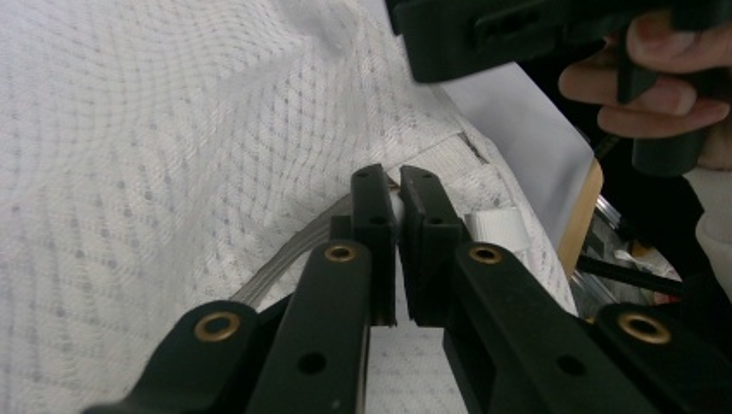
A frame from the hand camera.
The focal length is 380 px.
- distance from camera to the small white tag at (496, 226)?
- 104 mm
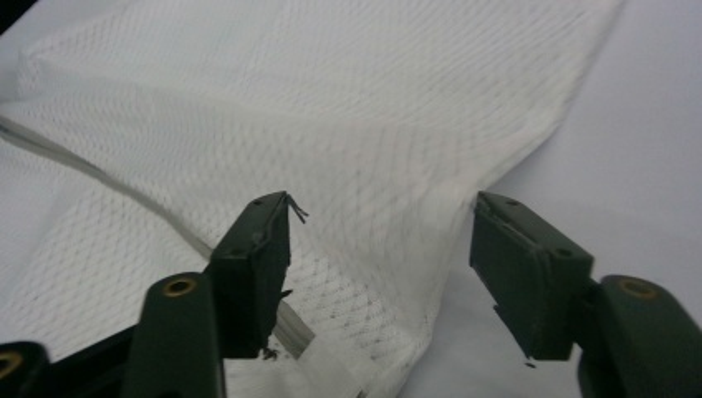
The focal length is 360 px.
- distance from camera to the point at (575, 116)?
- 166 mm
